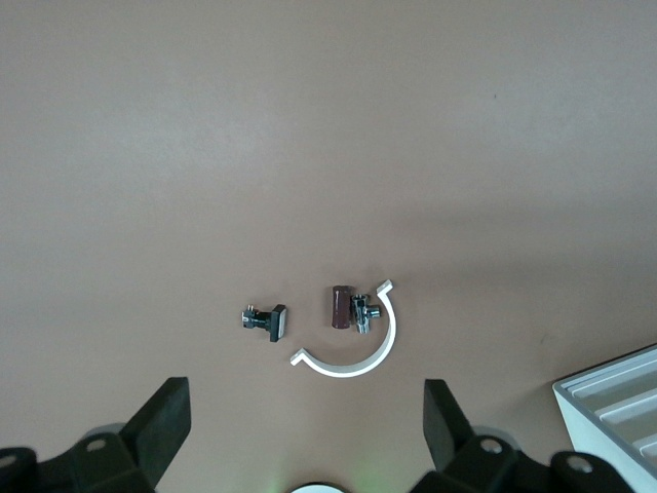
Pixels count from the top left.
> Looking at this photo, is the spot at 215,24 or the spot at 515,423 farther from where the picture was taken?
The spot at 515,423
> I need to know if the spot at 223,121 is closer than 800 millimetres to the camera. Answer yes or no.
Yes
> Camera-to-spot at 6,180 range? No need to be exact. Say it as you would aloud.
Five hundred seventy-six millimetres
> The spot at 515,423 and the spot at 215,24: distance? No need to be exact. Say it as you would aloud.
Seven hundred seventy-one millimetres
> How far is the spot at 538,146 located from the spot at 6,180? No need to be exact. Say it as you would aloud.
Seven hundred seventy-seven millimetres
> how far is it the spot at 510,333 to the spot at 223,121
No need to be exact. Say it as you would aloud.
Five hundred forty-five millimetres
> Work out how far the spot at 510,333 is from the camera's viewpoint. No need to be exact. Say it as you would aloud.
Six hundred thirty-two millimetres
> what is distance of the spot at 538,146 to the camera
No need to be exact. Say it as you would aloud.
Five hundred seventy-five millimetres
